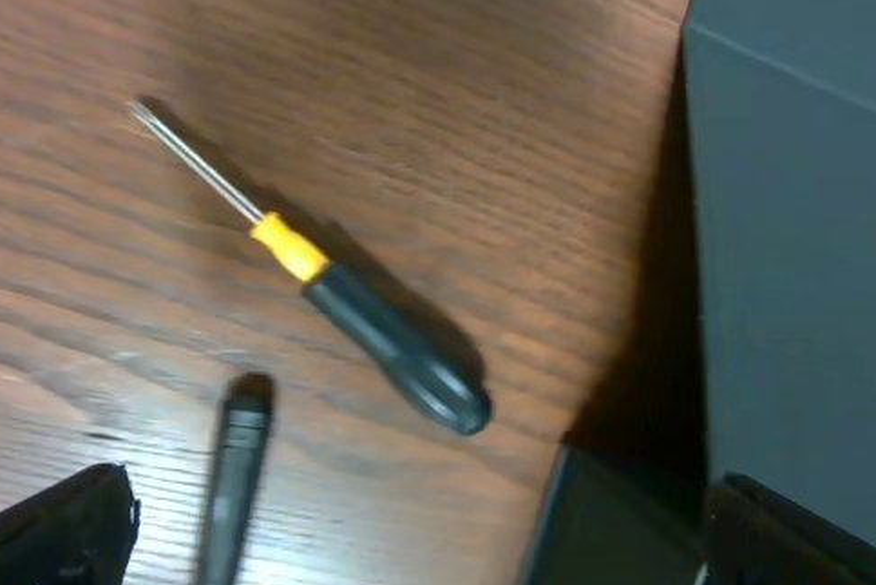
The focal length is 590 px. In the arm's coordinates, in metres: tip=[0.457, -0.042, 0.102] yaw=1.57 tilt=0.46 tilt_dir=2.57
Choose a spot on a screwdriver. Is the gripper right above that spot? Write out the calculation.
Screwdriver: pixel (431, 381)
Spot straight below the gripper: (336, 371)
Offset right in the image ≈ 0.029 m
Offset up in the image ≈ 0.000 m
Image right, in the arm's axes = (cos(yaw), sin(yaw)) = (cos(1.57), sin(1.57)) = (0.001, 1.000)
Image up, in the arm's axes = (-sin(yaw), cos(yaw)) = (-1.000, 0.001)
Move = offset right × image right + offset up × image up = 0.029 × (0.001, 1.000) + 0.000 × (-1.000, 0.001) = (0.000, 0.029) m
Goal = tip + move = (0.457, -0.042) + (0.000, 0.029) = (0.457, -0.013) m
Length of the move = √(0.000² + 0.029²) = 0.029 m
Lined up (within 0.02 m)? 0.029 ≥ 0.02, so no
